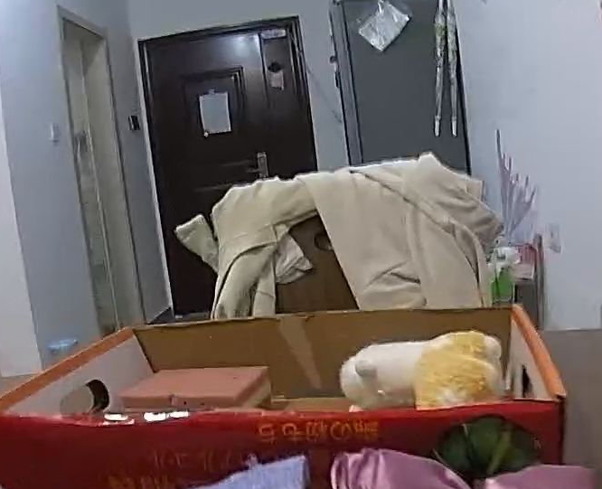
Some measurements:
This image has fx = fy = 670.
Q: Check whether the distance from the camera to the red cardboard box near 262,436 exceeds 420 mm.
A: No
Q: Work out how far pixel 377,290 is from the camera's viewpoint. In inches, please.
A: 47.3
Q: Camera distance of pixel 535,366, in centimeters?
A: 37.8
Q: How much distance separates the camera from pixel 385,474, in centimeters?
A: 25.8
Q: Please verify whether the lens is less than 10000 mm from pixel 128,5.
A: Yes
